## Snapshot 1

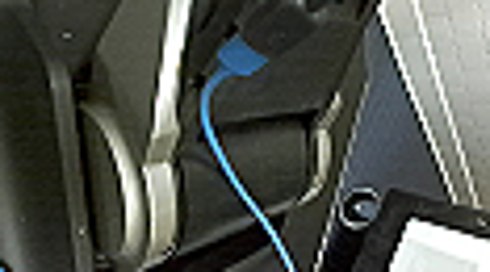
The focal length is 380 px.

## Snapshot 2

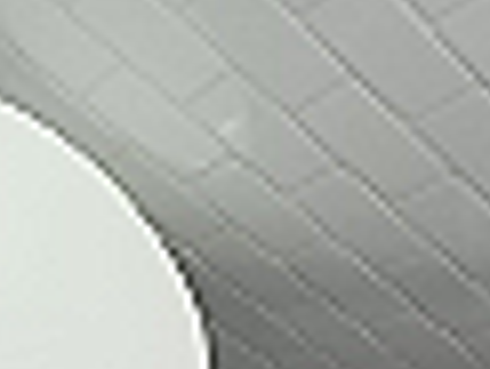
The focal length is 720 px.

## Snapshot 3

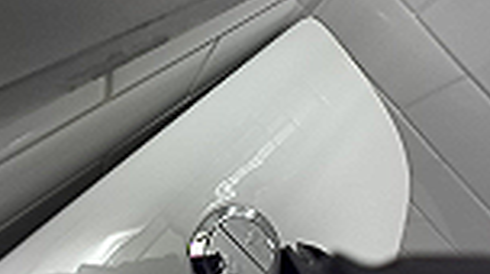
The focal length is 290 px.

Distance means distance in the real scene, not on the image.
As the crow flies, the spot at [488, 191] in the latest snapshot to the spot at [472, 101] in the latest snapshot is 4.4 inches.
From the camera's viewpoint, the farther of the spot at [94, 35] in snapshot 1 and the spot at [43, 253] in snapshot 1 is the spot at [94, 35] in snapshot 1.
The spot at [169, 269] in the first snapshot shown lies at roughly 12.8 inches from the camera.
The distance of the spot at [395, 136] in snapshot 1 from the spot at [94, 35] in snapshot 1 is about 45.9 inches.
